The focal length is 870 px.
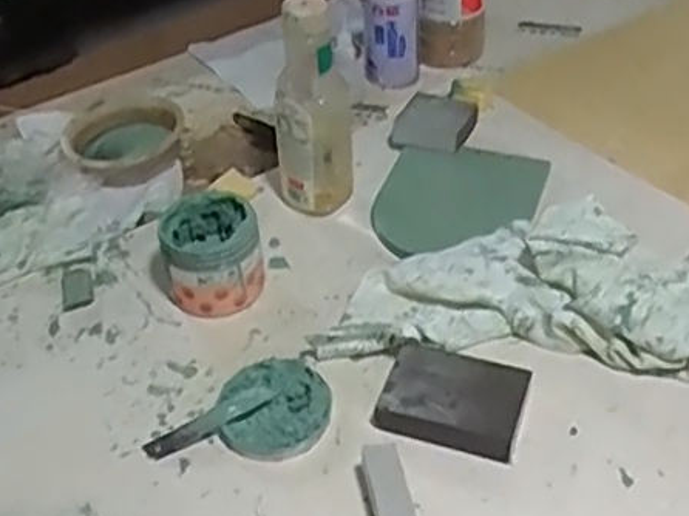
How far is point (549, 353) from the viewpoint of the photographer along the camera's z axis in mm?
689

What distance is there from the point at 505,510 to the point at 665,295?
20.7cm

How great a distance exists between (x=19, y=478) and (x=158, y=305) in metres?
0.18

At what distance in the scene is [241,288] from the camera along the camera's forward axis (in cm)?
71.8

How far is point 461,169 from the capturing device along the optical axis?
2.822 feet

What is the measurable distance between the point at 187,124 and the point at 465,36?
1.150 ft

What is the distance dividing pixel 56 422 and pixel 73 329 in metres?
0.10

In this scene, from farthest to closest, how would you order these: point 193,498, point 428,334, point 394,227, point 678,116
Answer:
1. point 678,116
2. point 394,227
3. point 428,334
4. point 193,498

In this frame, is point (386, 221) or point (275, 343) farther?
point (386, 221)

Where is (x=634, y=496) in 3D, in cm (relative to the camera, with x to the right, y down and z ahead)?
(19.6, 16.1, 59.4)

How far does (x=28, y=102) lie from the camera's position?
99.8 cm

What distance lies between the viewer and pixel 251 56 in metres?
1.10

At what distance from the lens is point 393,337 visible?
67.7 cm

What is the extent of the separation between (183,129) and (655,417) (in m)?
0.58

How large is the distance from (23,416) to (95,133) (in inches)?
15.20

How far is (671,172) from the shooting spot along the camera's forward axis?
86.7 cm

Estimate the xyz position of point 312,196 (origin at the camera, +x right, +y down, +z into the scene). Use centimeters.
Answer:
(-3.0, -5.7, 81.9)

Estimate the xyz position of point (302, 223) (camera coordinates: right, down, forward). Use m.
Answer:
(-0.041, -0.033, 0.834)

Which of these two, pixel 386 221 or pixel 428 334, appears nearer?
pixel 428 334

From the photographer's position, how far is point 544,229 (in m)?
0.70

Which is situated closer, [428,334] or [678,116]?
[428,334]

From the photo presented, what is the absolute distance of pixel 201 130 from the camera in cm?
98.3

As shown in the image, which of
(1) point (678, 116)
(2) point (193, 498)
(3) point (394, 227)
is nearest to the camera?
(2) point (193, 498)
